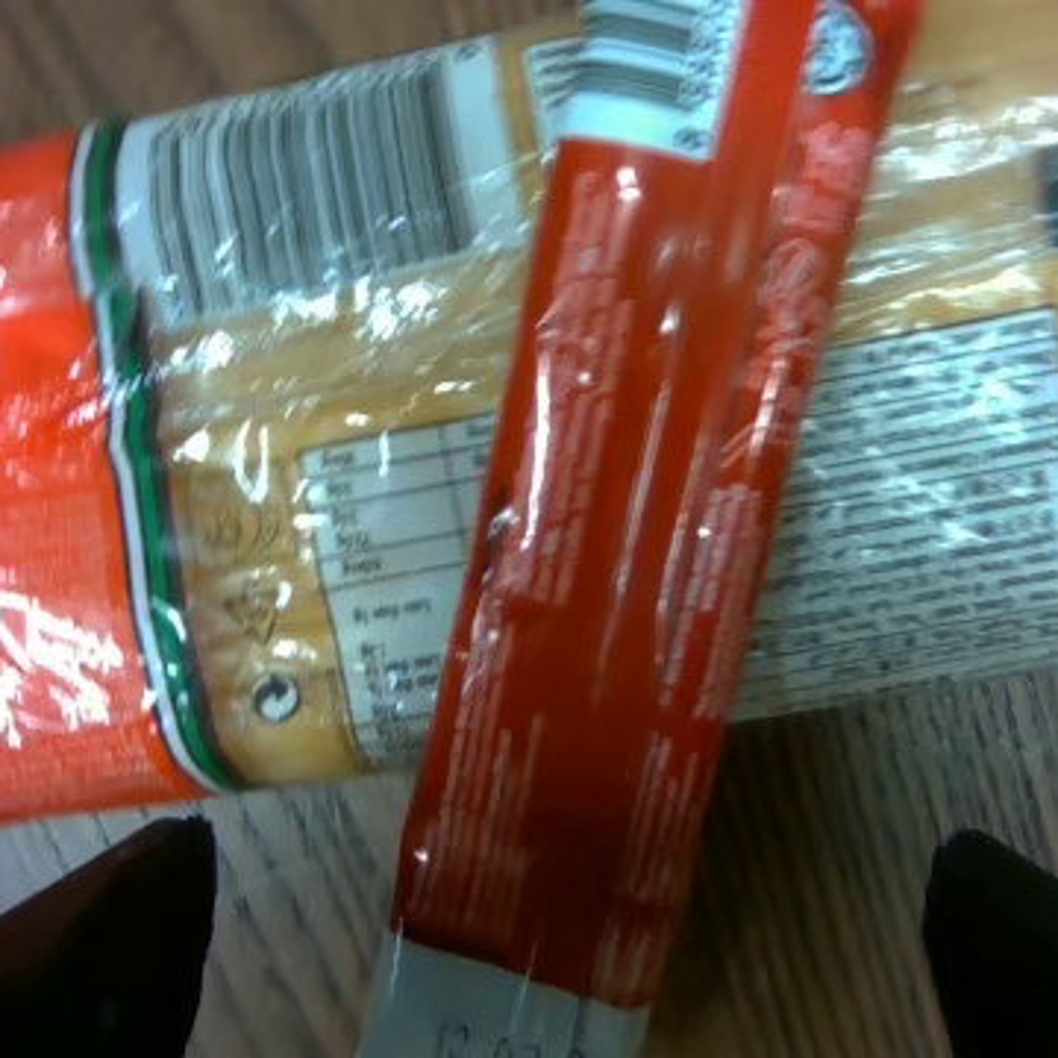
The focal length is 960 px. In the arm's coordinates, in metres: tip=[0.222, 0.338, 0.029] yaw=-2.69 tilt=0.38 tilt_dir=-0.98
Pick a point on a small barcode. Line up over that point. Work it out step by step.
Small barcode: at (307, 177)
Where the gripper would land: (569, 872)
Gap right in the image ≈ -0.029 m
Gap up in the image ≈ 0.072 m
Image right, in the arm's axes = (cos(yaw), sin(yaw)) = (cos(-2.69), sin(-2.69)) = (-0.900, -0.436)
Image up, in the arm's axes = (-sin(yaw), cos(yaw)) = (0.436, -0.900)
Move = gap right × image right + gap up × image up = -0.029 × (-0.900, -0.436) + 0.072 × (0.436, -0.900) = (0.057, -0.052) m
Target = tip + move = (0.222, 0.338) + (0.057, -0.052) = (0.279, 0.286) m
Length of the move = √(0.057² + (-0.052)²) = 0.077 m
Lined up before moving (within 0.02 m)? 0.077 ≥ 0.02, so no
